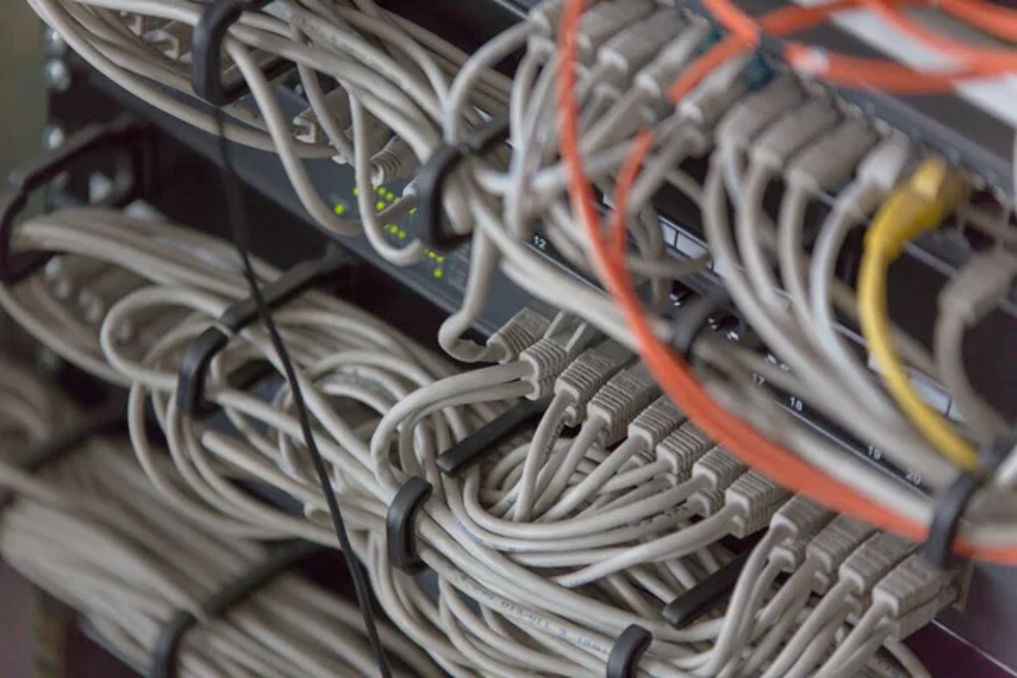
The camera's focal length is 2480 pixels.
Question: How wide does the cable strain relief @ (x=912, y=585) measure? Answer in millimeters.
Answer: 15mm.

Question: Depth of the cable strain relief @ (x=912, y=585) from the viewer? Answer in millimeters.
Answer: 821mm.

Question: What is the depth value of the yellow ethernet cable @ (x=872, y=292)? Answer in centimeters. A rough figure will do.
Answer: 70cm.

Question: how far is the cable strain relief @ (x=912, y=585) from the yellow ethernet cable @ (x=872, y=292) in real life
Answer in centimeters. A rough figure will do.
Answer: 16cm.

